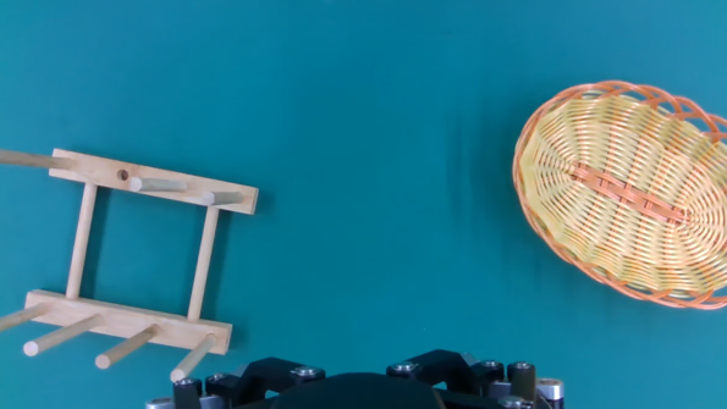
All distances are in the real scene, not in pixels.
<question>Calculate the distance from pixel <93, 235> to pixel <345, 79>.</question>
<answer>~0.24 metres</answer>
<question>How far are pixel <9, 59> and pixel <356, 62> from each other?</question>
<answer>~0.28 metres</answer>
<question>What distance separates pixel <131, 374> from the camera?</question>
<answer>~0.45 metres</answer>
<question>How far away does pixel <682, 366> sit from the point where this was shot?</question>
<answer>~0.46 metres</answer>
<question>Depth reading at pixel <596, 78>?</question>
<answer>~0.46 metres</answer>
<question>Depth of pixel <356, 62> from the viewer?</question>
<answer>~0.45 metres</answer>
